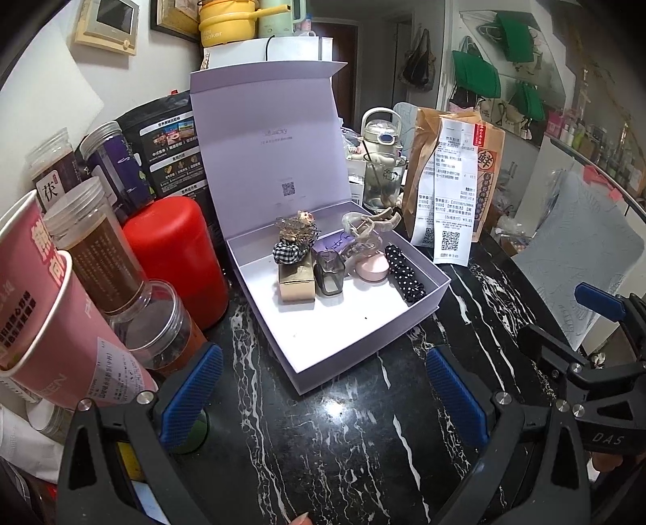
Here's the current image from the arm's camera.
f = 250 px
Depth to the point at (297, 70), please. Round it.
27 centimetres, roughly.
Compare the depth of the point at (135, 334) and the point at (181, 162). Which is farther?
The point at (181, 162) sits farther back.
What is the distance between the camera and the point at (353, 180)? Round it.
44 centimetres from the camera.
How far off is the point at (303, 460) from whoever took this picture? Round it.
Maybe 19 centimetres.
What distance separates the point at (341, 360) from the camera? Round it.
Approximately 24 centimetres.
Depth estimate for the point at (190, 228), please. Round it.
Roughly 22 centimetres from the viewpoint.
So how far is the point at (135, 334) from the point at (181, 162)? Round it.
Best guess: 23 centimetres.
